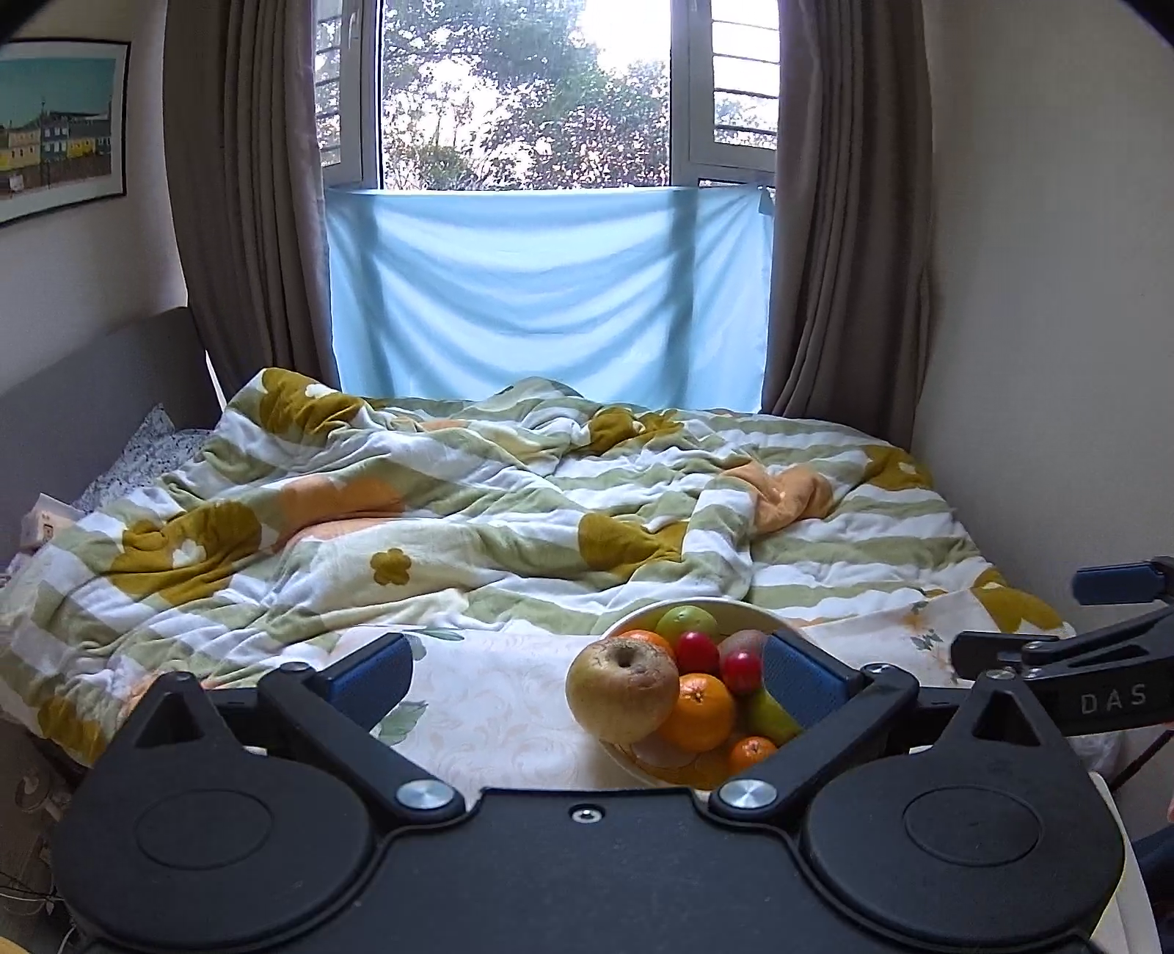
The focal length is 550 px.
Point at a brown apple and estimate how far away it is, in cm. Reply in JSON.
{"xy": [621, 684], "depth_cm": 30.7}
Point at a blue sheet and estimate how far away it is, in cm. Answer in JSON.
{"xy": [633, 296], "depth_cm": 144.2}
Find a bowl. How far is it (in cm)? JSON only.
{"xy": [650, 759], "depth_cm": 35.0}
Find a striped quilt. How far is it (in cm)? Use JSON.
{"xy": [536, 508], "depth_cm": 90.3}
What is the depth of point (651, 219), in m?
1.329
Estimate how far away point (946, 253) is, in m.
1.031
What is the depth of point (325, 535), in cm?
83.1
